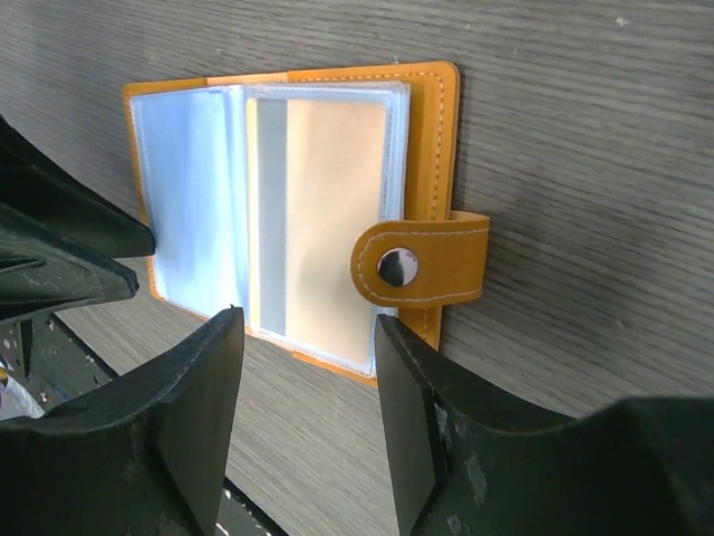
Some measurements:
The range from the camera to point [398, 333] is 0.124 meters.
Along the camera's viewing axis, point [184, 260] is 0.210 meters out.
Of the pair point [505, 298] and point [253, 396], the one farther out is point [253, 396].
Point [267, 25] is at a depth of 0.165 meters.
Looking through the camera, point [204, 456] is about 0.098 meters away.
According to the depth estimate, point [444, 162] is 0.136 meters from the camera.
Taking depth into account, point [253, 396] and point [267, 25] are 0.156 meters apart.
